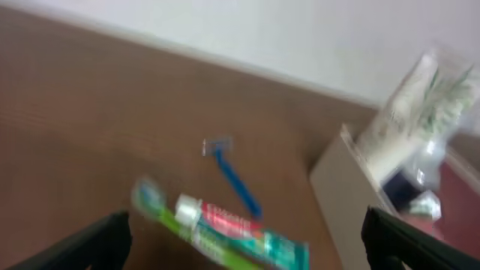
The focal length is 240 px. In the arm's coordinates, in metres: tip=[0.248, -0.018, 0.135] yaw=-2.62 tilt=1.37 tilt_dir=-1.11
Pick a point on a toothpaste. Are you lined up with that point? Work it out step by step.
Toothpaste: at (240, 229)
Spot straight below the gripper: below the picture
Offset right in the picture ≈ 0.043 m
Offset up in the picture ≈ 0.081 m
Picture right, in the arm's axes = (cos(yaw), sin(yaw)) = (cos(-2.62), sin(-2.62)) = (-0.867, -0.498)
Picture up, in the arm's axes = (-sin(yaw), cos(yaw)) = (0.498, -0.867)
Move = offset right × picture right + offset up × picture up = 0.043 × (-0.867, -0.498) + 0.081 × (0.498, -0.867) = (0.003, -0.092) m
Target = tip + move = (0.248, -0.018) + (0.003, -0.092) = (0.251, -0.110) m
Distance to move = √(0.003² + (-0.092)²) = 0.092 m
Lined up (within 0.02 m)? 0.092 ≥ 0.02, so no
